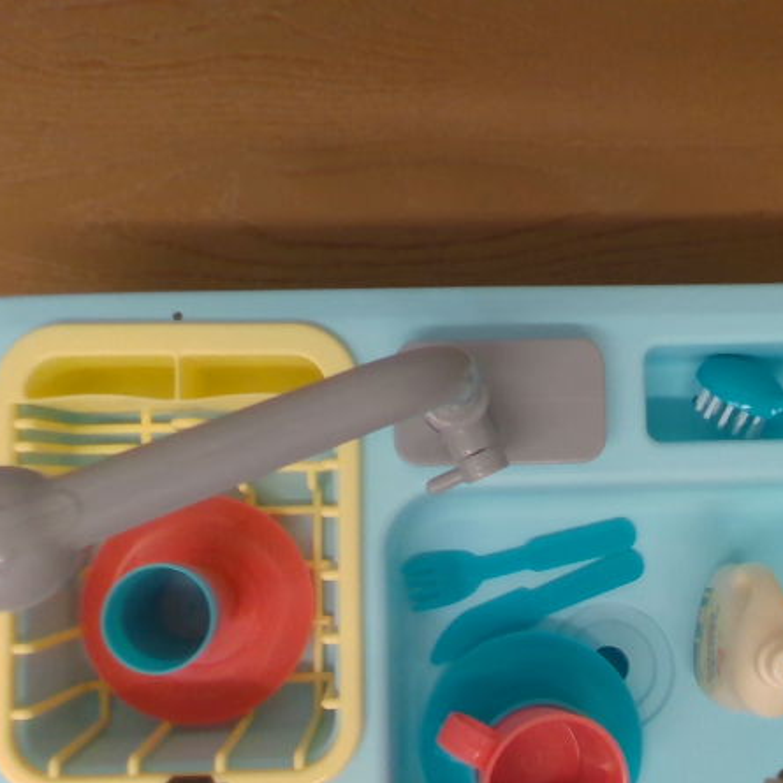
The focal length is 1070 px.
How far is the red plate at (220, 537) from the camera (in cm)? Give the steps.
Physical size ≈ 9.6 cm
Edge pixels: (92, 658), (310, 574)
Size in pixels = √((310 − 92)² + (658 − 574)²) = 234 px
Depth = focal length × physical size ÷ size in pixels = 1070 × 9.6 ÷ 234 = 43.9 cm
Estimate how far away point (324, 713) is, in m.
0.450
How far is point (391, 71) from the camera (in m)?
0.542
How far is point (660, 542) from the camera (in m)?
0.493
